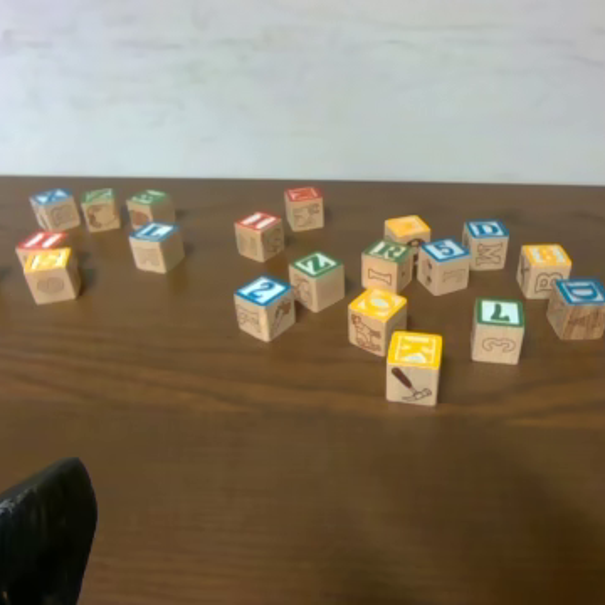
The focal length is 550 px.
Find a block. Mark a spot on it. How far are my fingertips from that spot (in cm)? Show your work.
Where the fingertips would meet: pixel (354, 500), depth ≈ 9.5 cm
Block: pixel (415, 352), depth ≈ 31.8 cm
Forward = object depth - fingertip depth = 31.8 - 9.5 = 22.3 cm
Right of the fingertips ≈ 3.5 cm
Down from the fingertips ≈ -0.4 cm
Distance = √(forward² + right² + down²) = √(22.3² + 3.5² + (-0.4)²) = 22.6 cm
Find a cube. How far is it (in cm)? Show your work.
Pixel: (318, 274)
Edges: (307, 255), (329, 304)
Size in pixels = √((329 - 307)² + (304 - 255)²) = 54 px
Physical size ≈ 4.0 cm
Distance from the camera = focal length · physical size / size in pixels = 550 · 4.0 / 54 = 40.7 cm
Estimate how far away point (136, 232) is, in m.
0.446
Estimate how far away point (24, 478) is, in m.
0.285
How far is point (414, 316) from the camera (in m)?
0.398
